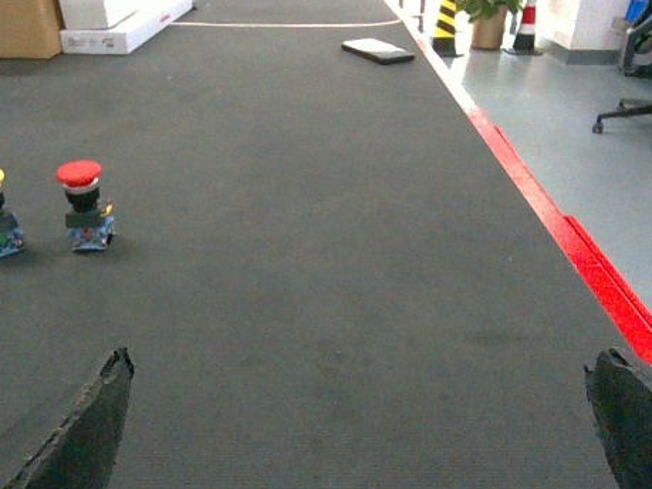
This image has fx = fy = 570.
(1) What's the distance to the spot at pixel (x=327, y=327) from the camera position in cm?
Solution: 44.0 cm
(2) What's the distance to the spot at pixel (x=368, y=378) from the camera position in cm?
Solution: 39.6 cm
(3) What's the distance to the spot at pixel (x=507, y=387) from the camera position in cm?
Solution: 39.4 cm
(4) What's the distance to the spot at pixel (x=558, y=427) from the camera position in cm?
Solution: 36.7 cm
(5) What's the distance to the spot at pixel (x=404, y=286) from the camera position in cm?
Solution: 49.2 cm
